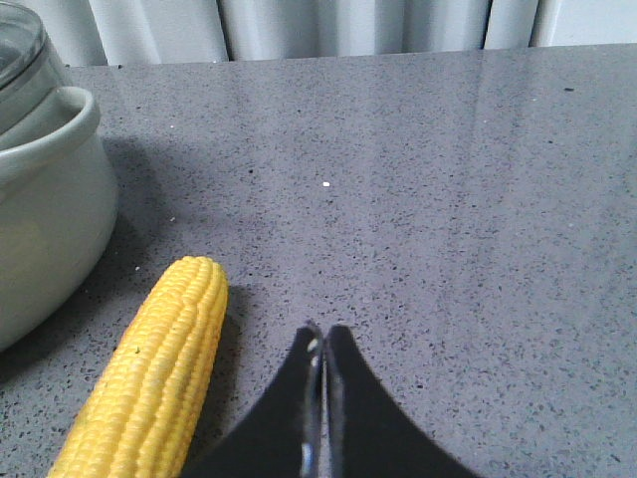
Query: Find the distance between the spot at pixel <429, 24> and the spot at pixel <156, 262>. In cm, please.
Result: 42.5 cm
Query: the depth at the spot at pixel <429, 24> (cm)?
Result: 57.1 cm
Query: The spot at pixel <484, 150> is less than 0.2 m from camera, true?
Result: no
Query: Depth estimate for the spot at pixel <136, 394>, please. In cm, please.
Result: 20.4 cm
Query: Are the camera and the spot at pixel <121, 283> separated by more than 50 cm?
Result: no
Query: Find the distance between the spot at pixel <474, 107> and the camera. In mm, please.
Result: 470 mm
